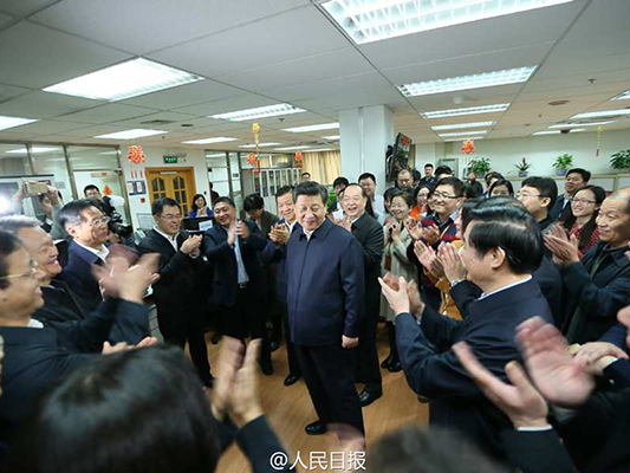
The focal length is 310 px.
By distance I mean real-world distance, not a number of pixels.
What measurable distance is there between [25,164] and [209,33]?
21.6 feet

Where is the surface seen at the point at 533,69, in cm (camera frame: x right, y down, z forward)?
(228, -175, 319)

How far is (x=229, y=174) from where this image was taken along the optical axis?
1022 centimetres

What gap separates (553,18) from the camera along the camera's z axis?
206 centimetres

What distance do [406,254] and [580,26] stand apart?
6.73 feet

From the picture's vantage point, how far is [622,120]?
24.6ft

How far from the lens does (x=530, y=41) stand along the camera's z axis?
2.45 meters

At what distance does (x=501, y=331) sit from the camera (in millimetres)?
899

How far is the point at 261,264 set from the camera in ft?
9.03

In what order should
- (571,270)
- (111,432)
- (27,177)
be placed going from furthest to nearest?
(27,177) → (571,270) → (111,432)

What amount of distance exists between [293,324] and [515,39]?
8.95ft

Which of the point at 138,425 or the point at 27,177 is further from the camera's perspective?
the point at 27,177

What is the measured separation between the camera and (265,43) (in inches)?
87.9

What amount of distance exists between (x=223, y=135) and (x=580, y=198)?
6.26 meters

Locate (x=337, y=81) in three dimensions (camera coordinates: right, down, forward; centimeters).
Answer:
(24, -167, 330)

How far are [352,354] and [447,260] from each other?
83 cm

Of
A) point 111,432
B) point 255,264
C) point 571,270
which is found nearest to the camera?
point 111,432

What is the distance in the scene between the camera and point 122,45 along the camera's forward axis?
2108mm

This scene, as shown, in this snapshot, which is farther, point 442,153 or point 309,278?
point 442,153

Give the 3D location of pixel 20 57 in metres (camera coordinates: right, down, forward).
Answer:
(-2.06, -1.25, 2.17)

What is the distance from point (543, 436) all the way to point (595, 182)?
34.2 feet

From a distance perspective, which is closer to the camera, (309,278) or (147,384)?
(147,384)

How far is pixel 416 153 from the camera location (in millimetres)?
12372
